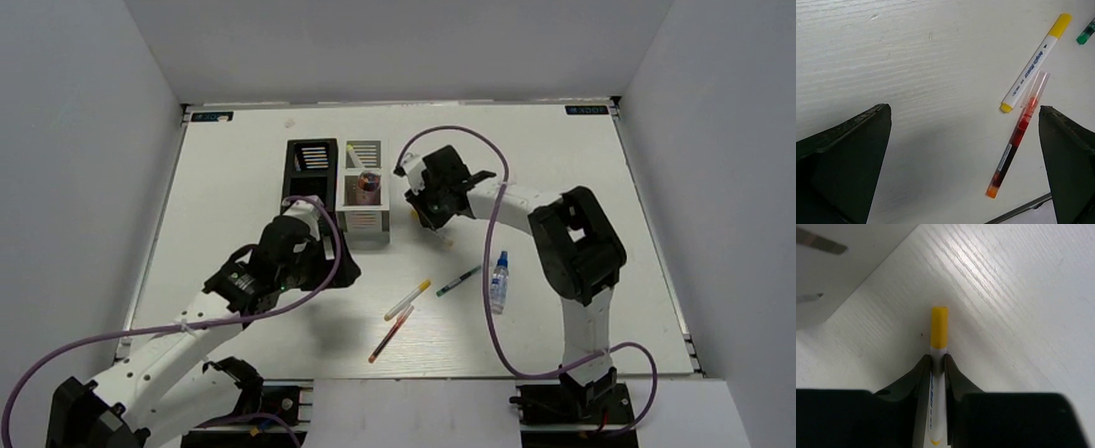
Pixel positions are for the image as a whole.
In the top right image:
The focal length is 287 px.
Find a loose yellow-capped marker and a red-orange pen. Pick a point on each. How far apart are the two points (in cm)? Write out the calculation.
Loose yellow-capped marker: pixel (1034, 64), depth ≈ 29.2 cm
Red-orange pen: pixel (1017, 142), depth ≈ 29.7 cm
Offset across the image ≈ 8.2 cm
Depth offset = 29.7 − 29.2 = 0.5 cm
Distance = √(offset across the image² + depth offset²) = √(8.2² + 0.5²) = 8.2 cm
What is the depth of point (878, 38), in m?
0.23
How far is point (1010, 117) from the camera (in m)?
0.29
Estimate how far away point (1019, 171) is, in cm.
30.9
